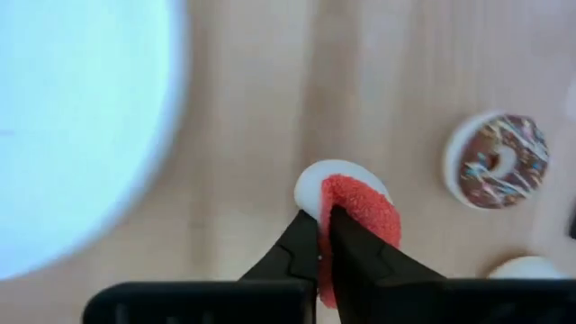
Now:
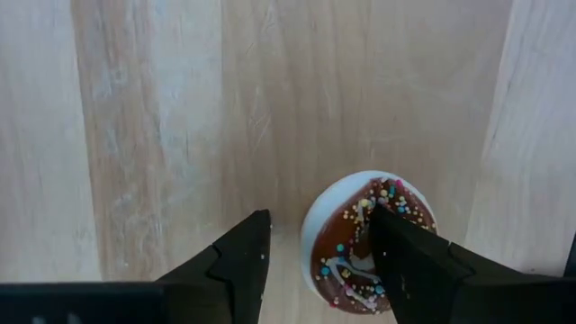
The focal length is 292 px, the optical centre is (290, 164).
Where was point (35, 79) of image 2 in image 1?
[288, 32]
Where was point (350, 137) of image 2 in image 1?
[479, 90]
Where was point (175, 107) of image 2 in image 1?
[375, 60]
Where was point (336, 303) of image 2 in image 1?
[476, 198]
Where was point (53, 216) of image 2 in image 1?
[274, 133]
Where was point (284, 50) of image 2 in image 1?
[448, 29]
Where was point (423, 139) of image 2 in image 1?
[523, 96]
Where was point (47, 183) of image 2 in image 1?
[276, 107]
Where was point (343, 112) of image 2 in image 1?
[477, 73]
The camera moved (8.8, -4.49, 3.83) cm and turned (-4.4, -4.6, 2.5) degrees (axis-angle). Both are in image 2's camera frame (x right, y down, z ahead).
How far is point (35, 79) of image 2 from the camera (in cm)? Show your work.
Same point in image 1: (288, 32)
Lens distortion: small
With the camera's turn undone = (288, 32) rotated by (4.4, 4.6, -2.5) degrees = (305, 3)
Parallax in x = 305 − 35 = 270 px
Pixels from centre = 305 − 290 = 15 px
Depth = (focal length × move right − pixels from centre × move ahead) ÷ parallax = (292 × 8.8 − 15 × 3.83) ÷ 270 = (2569.6 − 57.45) ÷ 270 = 2512.15 ÷ 270 = 9.3 cm
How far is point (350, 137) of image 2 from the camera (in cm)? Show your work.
Same point in image 1: (479, 90)
Lens distortion: small
With the camera's turn undone = (479, 90) rotated by (4.4, 4.6, -2.5) degrees = (515, 51)
Parallax in x = 515 − 350 = 165 px
Pixels from centre = 515 − 290 = 225 px
Depth = (focal length × move right − pixels from centre × move ahead) ÷ parallax = (292 × 8.8 − 225 × 3.83) ÷ 165 = (2569.6 − 861.75) ÷ 165 = 1707.85 ÷ 165 = 10.4 cm
